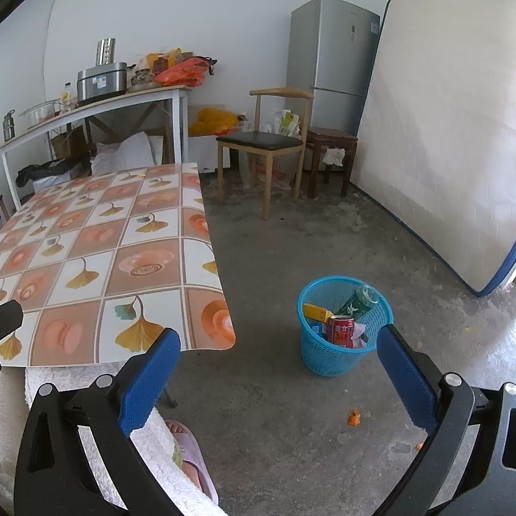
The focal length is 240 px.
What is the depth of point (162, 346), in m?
0.090
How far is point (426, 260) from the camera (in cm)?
114.3
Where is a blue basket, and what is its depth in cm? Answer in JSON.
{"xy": [321, 355], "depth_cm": 55.8}
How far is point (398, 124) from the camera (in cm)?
128.0
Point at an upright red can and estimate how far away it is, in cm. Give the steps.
Location: (340, 330)
Edges: (326, 330), (353, 332)
Size in pixels = sqrt((353 - 326)^2 + (332 - 330)^2) = 27 px
Real size: about 6.4 cm
Distance from the camera = focal length * real size / size in pixels = 240 * 6.4 / 27 = 56.9 cm
